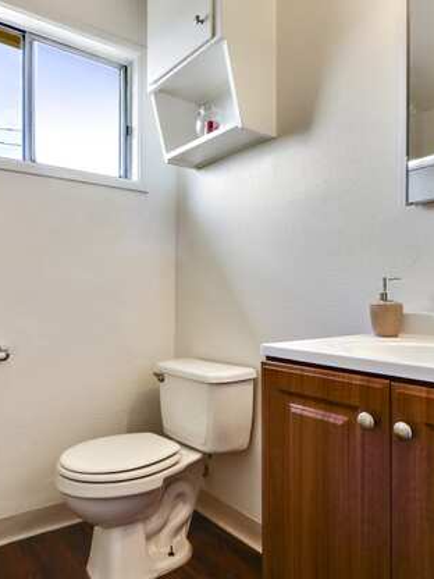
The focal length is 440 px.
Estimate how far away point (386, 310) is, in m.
1.261
